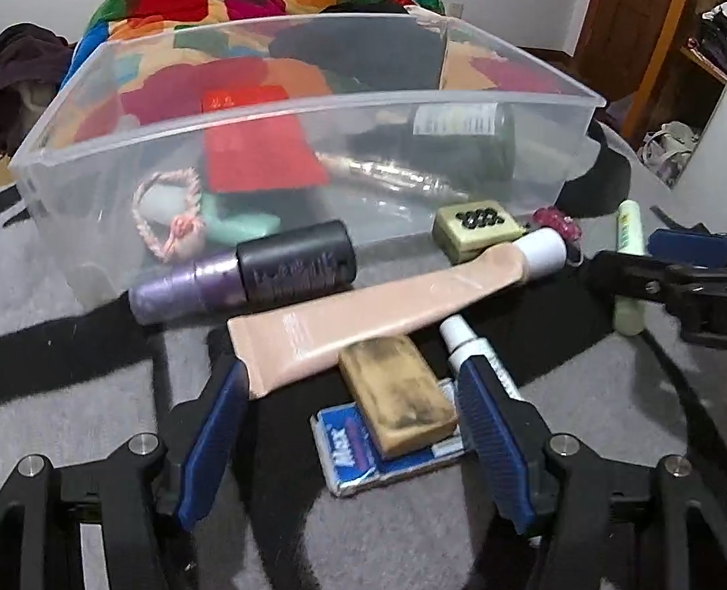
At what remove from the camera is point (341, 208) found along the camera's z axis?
0.548 ft

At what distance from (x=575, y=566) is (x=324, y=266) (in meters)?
0.13

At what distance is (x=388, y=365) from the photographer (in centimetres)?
12.8

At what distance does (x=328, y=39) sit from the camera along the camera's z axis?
244 mm

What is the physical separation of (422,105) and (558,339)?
0.11 meters

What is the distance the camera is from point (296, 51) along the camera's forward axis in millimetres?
243

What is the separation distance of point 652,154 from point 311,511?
1.66m

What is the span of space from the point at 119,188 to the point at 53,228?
0.106 ft

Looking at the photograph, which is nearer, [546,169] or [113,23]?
[546,169]

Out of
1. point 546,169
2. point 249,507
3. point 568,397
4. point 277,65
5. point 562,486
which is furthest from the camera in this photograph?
point 277,65

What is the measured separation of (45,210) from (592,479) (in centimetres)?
17.6

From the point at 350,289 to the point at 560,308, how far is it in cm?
9.4

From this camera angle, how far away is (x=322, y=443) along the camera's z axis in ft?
0.39

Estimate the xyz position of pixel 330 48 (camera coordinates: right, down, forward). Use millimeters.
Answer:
(-22, -171, 250)

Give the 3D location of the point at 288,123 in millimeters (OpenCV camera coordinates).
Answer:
(-25, -57, 128)

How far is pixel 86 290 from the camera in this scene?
146 millimetres

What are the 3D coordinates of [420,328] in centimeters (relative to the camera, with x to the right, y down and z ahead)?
(2.0, 1.2, 14.7)

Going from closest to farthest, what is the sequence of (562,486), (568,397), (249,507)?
(562,486)
(249,507)
(568,397)

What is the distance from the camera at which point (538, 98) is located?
0.15 m

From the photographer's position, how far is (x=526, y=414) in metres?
0.09

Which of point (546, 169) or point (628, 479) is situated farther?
point (546, 169)

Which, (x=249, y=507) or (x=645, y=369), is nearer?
(x=249, y=507)

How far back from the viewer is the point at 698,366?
15.2cm
